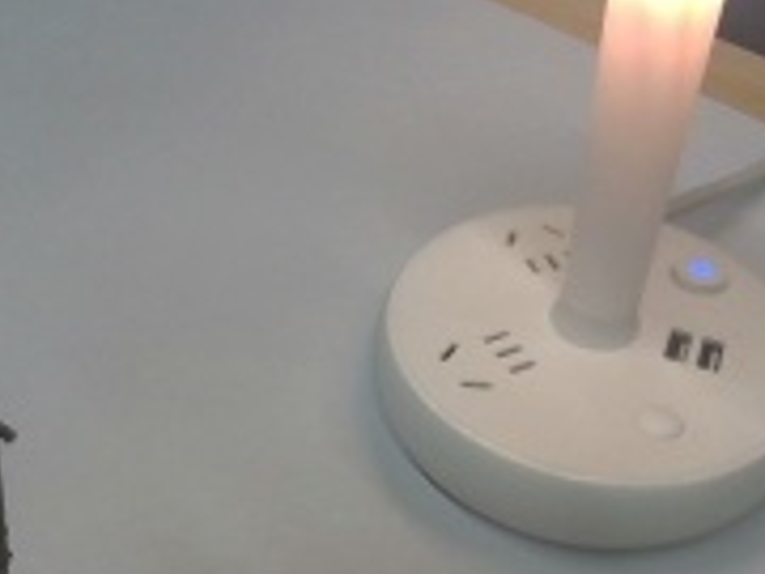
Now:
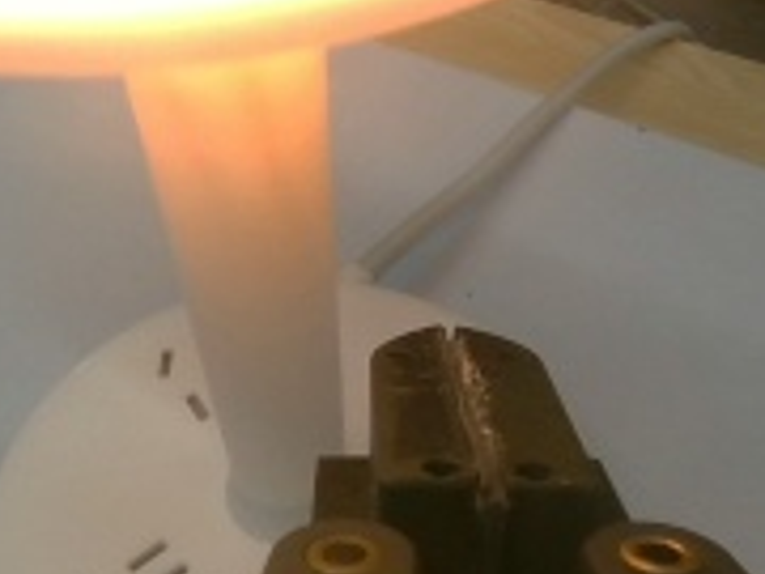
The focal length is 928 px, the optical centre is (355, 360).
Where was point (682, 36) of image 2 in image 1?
out of view
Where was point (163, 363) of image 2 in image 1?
[509, 239]
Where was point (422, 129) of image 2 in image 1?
[700, 145]
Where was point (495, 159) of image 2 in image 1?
[757, 172]
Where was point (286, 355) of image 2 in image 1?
[641, 198]
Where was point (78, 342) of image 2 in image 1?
[427, 234]
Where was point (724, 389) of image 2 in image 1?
out of view
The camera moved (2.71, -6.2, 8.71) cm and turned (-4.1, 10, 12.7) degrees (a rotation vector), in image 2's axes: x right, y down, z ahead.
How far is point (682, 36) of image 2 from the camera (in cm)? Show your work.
Same point in image 1: out of view, so can't triangulate
Estimated depth ≈ 36.7 cm
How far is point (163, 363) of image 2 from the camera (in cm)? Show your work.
Same point in image 1: (509, 239)
Lens distortion: small
Without the rotation = (509, 239) rotated by (4.1, -10, -12.7) degrees = (310, 160)
Parallax in y = 160 - 363 = -203 px
Pixels from centre = 160 - 360 = -200 px
Depth = (focal length · move down - pixels from centre · move ahead) / parallax = (928 · (-6.2) - (-200) · 8.71) / (-203) = (-5753.6 - (-1742)) / (-203) = -4011.6 / (-203) = 19.8 cm
